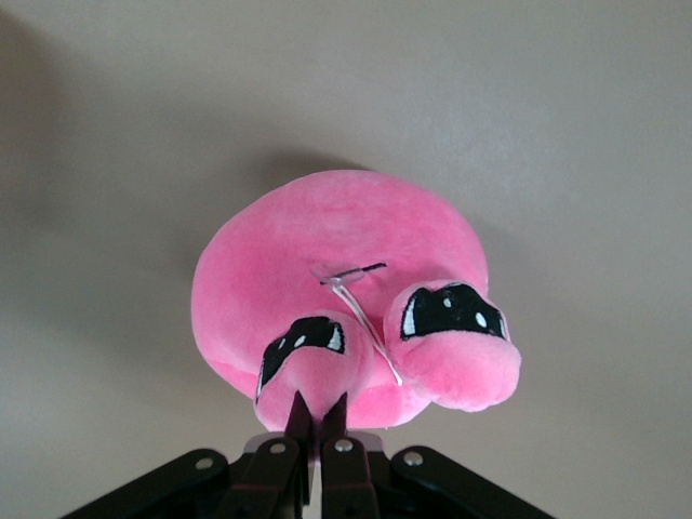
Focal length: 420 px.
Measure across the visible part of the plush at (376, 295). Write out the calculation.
Real size ≈ 17.5 cm
Endpoints: (194, 327), (487, 276)
Apparent size = √((487 - 194)² + (327 - 276)²) = 297 px
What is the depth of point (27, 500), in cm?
49.7
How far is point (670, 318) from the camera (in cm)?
39.0
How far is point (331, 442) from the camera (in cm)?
11.9
